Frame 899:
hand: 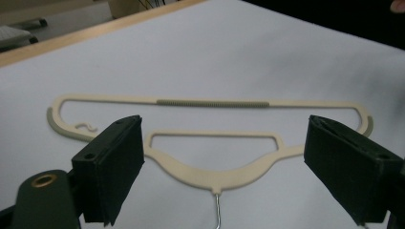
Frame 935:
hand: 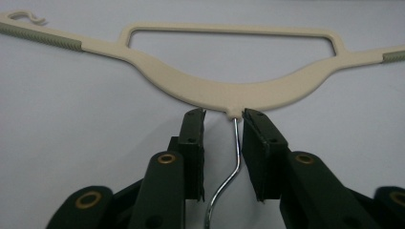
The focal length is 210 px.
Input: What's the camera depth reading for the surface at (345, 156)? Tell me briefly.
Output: 11 centimetres, roughly.
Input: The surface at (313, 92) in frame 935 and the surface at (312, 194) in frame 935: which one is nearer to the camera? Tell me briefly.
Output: Closer: the surface at (312, 194) in frame 935
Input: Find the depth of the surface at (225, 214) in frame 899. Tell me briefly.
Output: It's about 18 centimetres away.
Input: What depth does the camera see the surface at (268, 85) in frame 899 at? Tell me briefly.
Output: 32 centimetres or so.
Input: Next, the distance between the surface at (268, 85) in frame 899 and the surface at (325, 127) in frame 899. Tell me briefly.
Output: ~24 centimetres
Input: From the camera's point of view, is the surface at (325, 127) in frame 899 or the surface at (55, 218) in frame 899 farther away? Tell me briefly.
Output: the surface at (325, 127) in frame 899
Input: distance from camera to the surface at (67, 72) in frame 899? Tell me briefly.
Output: Around 32 centimetres.
